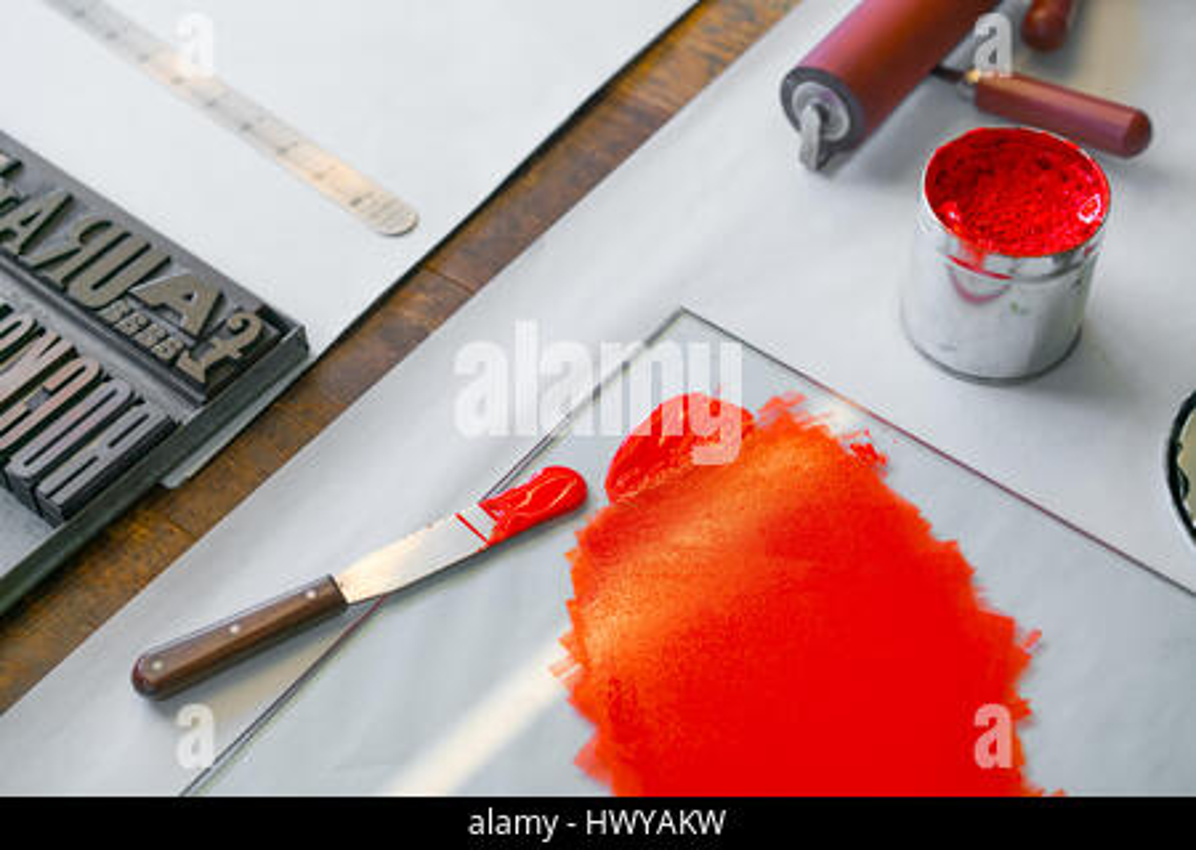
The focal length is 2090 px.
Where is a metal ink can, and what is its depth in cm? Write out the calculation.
Location: (992, 280)
Edges: (971, 378), (1037, 131)
Span in the image = √((1037 - 971)² + (378 - 131)²) = 256 px
Physical span ≈ 13.6 cm
Depth = focal length · physical span / span in the image = 2090 · 13.6 / 256 = 111.0 cm
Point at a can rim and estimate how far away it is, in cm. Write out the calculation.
Location: (1016, 261)
Edges: (920, 211), (1104, 235)
Span in the image = √((1104 - 920)² + (235 - 211)²) = 186 px
Physical span ≈ 9.5 cm
Depth = focal length · physical span / span in the image = 2090 · 9.5 / 186 = 106.7 cm
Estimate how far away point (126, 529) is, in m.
1.12
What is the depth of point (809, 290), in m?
1.21
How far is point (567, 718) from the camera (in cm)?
104.8
